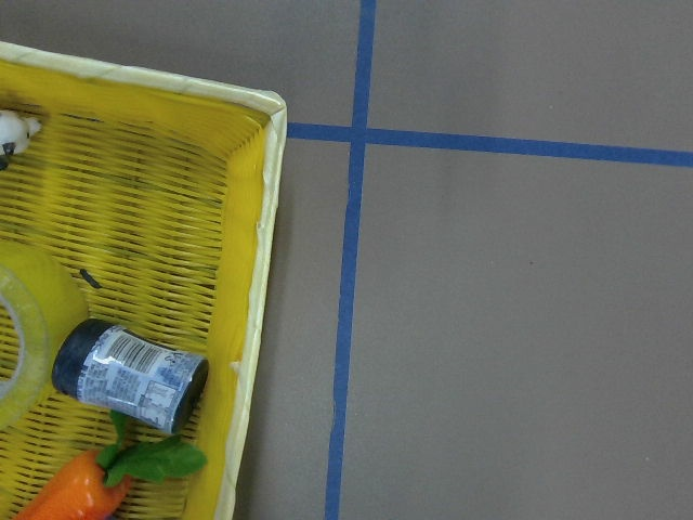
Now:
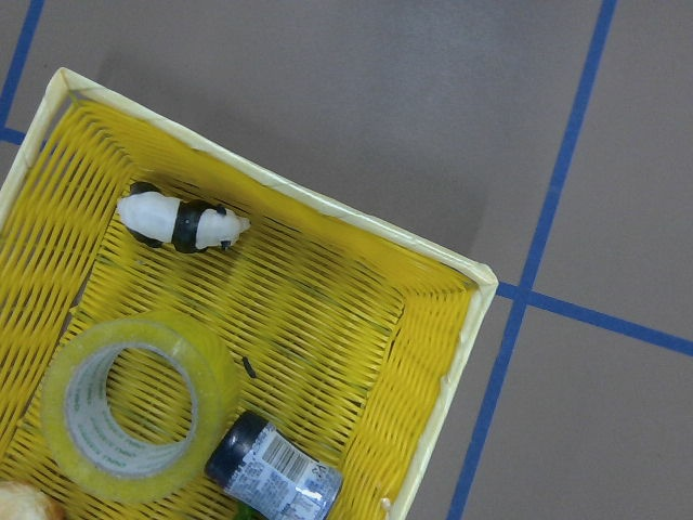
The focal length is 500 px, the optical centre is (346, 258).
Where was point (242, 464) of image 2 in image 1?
[83, 368]
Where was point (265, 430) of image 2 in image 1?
[108, 332]
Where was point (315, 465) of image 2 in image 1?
[170, 353]
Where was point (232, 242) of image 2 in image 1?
[18, 145]
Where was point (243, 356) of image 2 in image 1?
[80, 269]
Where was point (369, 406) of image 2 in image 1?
[219, 284]
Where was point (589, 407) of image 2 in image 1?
[452, 234]
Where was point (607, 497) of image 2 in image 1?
[489, 319]
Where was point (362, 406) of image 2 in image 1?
[215, 288]
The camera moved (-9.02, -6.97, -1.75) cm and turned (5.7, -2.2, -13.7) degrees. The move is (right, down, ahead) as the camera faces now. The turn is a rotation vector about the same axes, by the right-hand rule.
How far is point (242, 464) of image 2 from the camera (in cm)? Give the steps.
In image 1: (83, 368)
Lens distortion: small
Without the rotation = (83, 368) rotated by (-5.7, 2.2, 13.7) degrees = (77, 354)
Shift in x = 77 − 242 = -165 px
Pixels from centre = 77 − 346 = -269 px
Depth = (focal length × move right − pixels from centre × move ahead) ÷ shift = (500 × (-9.02) − (-269) × (-1.75)) ÷ (-165) = (-4510 − 470.75) ÷ (-165) = -4980.75 ÷ (-165) = 30.2 cm
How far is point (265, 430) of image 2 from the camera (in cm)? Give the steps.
In image 1: (108, 332)
Lens distortion: small
Without the rotation = (108, 332) rotated by (-5.7, 2.2, 13.7) degrees = (111, 325)
Shift in x = 111 − 265 = -154 px
Pixels from centre = 111 − 346 = -235 px
Depth = (focal length × move right − pixels from centre × move ahead) ÷ shift = (500 × (-9.02) − (-235) × (-1.75)) ÷ (-154) = (-4510 − 411.25) ÷ (-154) = -4921.25 ÷ (-154) = 32.0 cm
